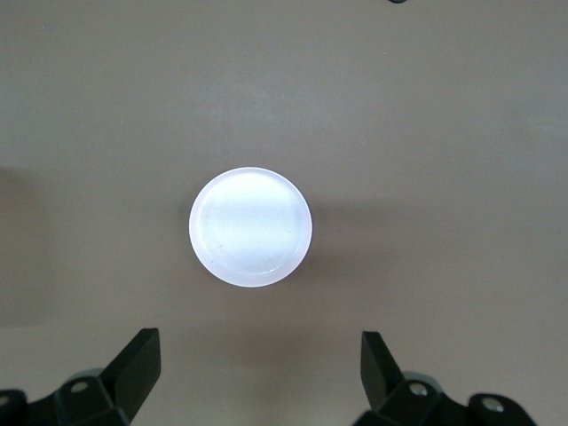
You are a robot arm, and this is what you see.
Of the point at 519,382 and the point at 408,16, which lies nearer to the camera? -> the point at 408,16
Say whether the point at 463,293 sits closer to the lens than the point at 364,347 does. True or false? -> false
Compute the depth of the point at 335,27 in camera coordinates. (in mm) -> 495 millimetres
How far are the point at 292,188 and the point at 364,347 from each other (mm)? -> 385 millimetres
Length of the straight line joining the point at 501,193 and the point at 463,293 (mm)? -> 173 millimetres
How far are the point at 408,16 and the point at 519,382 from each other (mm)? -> 631 millimetres
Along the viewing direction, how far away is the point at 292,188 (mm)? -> 514 millimetres
